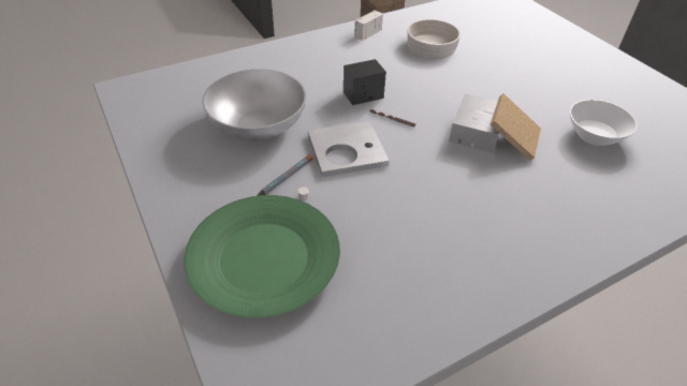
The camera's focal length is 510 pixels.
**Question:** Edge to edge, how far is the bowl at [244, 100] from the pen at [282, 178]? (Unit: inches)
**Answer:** approximately 2.1 inches

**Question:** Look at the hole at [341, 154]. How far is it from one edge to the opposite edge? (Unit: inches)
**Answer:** approximately 2.0 inches

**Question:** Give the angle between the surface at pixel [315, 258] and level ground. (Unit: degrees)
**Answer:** approximately 21 degrees

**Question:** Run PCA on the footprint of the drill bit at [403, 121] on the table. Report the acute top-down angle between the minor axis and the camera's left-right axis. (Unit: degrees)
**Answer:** approximately 63 degrees

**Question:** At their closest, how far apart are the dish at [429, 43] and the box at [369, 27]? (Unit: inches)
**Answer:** approximately 2.6 inches

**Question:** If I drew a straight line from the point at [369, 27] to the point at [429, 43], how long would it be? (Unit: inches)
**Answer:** approximately 5.5 inches

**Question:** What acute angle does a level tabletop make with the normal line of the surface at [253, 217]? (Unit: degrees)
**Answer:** approximately 69 degrees

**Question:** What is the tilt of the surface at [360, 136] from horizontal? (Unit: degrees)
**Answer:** approximately 0 degrees

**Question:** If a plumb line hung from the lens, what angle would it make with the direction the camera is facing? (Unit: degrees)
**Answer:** approximately 45 degrees

